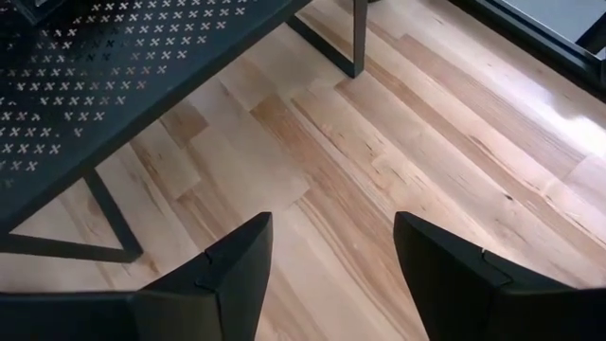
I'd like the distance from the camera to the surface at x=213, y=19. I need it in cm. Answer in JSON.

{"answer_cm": 20}

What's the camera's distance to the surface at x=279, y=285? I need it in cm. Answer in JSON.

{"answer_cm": 29}

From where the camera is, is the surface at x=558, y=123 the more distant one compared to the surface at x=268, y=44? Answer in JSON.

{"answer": false}

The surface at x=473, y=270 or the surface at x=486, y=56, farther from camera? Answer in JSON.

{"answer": "surface at x=486, y=56"}

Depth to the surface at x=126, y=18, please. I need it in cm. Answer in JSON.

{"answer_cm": 22}

